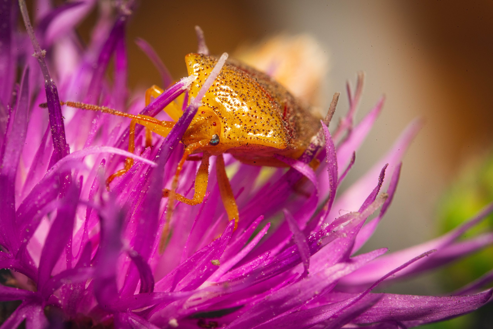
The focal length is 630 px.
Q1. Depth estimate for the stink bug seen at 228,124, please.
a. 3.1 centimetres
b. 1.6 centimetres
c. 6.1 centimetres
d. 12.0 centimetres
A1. a

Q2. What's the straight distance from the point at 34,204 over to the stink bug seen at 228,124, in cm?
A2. 1.0 centimetres

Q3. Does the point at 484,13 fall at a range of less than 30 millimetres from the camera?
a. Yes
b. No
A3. b

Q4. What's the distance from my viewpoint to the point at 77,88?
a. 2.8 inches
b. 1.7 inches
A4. b

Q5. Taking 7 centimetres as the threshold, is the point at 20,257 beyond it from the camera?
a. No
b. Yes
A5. a

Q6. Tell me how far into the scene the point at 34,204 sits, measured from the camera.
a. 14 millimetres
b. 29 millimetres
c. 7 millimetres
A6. b

